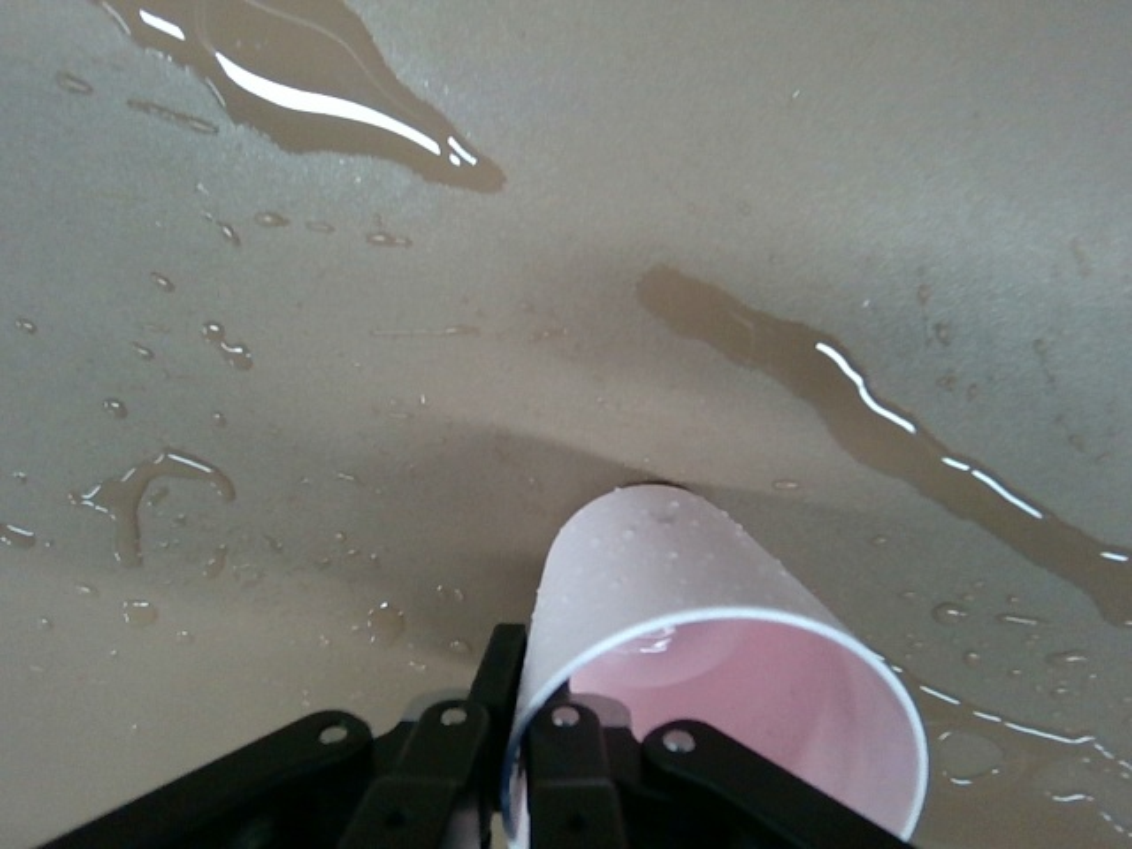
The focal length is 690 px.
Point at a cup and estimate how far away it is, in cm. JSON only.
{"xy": [665, 614], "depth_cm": 11.9}
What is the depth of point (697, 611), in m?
0.12
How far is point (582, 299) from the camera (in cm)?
18.0
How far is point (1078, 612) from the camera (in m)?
0.20
